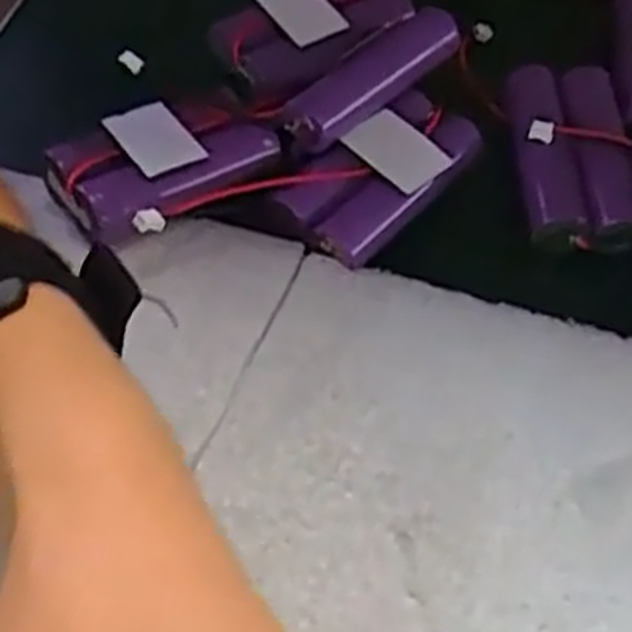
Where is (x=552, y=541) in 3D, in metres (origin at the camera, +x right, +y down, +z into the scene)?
(0.059, 0.056, 0.255)

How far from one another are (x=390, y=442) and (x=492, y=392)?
33 millimetres

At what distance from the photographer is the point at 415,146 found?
0.32 m

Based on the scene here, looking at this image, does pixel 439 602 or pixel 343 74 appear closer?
pixel 439 602

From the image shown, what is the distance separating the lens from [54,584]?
172mm

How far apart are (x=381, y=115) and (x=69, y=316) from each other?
14.4cm

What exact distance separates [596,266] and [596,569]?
99 mm

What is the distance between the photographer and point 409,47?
1.091 feet

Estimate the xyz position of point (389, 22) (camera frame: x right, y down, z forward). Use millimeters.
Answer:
(25, -100, 347)

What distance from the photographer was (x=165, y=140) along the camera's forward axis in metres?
0.30

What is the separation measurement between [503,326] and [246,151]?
0.312 feet

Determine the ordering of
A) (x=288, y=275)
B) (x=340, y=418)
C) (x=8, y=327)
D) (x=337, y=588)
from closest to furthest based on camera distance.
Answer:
(x=8, y=327) → (x=337, y=588) → (x=340, y=418) → (x=288, y=275)

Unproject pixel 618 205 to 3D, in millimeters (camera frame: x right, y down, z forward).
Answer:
(92, -34, 311)

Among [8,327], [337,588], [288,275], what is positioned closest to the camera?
[8,327]

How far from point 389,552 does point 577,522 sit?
0.05 m

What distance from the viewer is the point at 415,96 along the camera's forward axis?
0.33 meters

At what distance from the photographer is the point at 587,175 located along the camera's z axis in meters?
0.32

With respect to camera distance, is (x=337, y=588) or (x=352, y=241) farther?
(x=352, y=241)

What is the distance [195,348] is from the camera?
0.28 meters

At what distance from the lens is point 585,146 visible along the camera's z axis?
318 mm

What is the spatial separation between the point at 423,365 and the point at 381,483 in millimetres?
39

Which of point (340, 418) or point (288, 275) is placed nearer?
point (340, 418)

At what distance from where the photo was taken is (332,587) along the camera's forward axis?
24.7 centimetres
